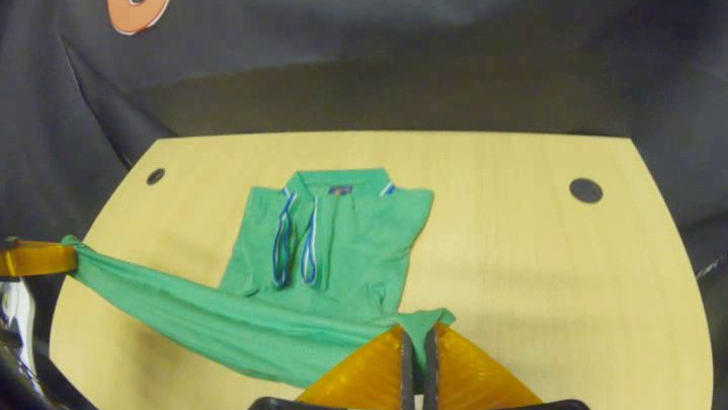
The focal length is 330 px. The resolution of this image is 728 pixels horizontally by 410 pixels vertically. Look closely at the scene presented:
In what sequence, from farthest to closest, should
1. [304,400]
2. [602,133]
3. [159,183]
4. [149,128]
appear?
[149,128]
[159,183]
[602,133]
[304,400]

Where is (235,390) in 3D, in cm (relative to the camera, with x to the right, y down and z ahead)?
(-16.1, 24.1, 29.5)

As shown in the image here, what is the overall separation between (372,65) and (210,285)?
17.06 inches

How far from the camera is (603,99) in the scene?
0.386m

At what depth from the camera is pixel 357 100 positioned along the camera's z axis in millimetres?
525

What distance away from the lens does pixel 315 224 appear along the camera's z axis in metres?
0.444

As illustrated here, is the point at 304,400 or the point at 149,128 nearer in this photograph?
the point at 304,400

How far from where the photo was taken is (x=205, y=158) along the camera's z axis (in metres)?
0.638

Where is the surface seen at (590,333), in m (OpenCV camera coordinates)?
(0.241, 0.170, 0.267)

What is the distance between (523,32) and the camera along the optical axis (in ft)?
1.093

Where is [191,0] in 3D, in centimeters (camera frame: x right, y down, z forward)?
(-33.1, -39.0, 39.8)

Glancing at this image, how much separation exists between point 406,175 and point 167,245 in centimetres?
43.0

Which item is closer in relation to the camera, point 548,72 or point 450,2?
point 450,2

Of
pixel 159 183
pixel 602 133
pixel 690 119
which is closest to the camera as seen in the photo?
pixel 690 119

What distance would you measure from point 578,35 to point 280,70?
18.25 inches

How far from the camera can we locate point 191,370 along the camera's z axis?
0.315 m

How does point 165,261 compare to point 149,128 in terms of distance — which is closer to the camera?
point 165,261

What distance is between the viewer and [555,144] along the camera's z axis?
0.487 meters

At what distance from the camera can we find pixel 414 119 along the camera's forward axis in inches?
21.38

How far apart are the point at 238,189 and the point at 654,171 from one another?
2.541 ft

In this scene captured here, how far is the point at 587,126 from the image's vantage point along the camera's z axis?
0.450m

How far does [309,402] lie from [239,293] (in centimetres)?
34.2

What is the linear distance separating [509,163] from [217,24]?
0.571 metres
